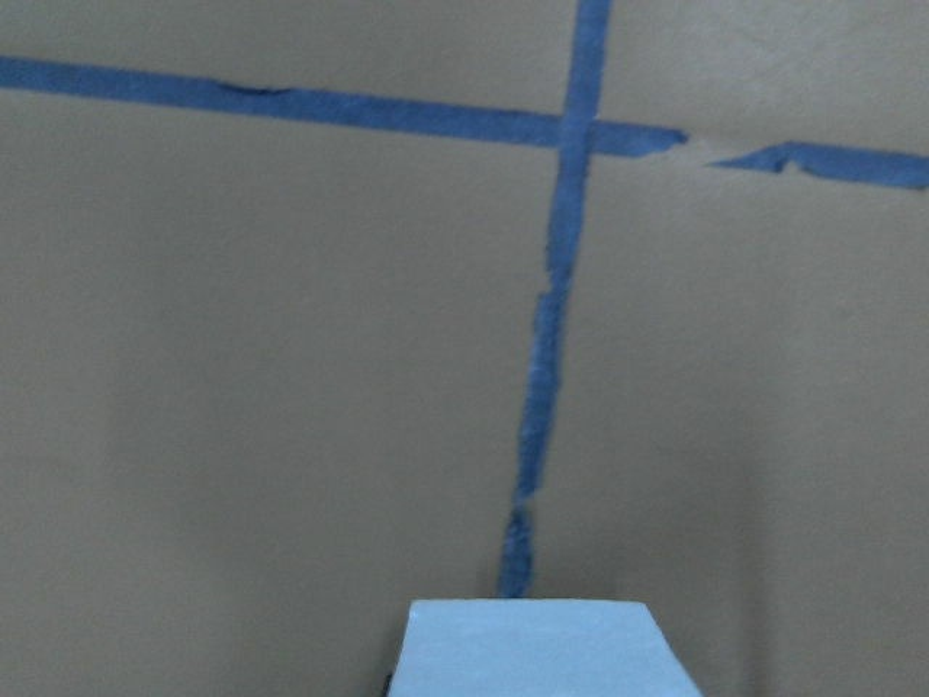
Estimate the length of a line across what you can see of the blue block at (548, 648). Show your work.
True span ~ 5.8 cm
Endpoints: (402, 648), (668, 648)
Span in pixels = 668 - 402 = 266 px
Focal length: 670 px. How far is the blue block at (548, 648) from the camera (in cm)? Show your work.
Depth = focal length * true span / span in pixels = 670 * 5.8 / 266 = 14.6 cm
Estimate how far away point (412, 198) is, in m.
0.199
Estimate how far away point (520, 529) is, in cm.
19.0
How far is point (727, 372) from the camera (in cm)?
19.1
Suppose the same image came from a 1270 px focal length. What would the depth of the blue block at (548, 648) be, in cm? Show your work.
Depth = focal length * true span / span in pixels = 1270 * 5.8 / 266 = 27.7 cm
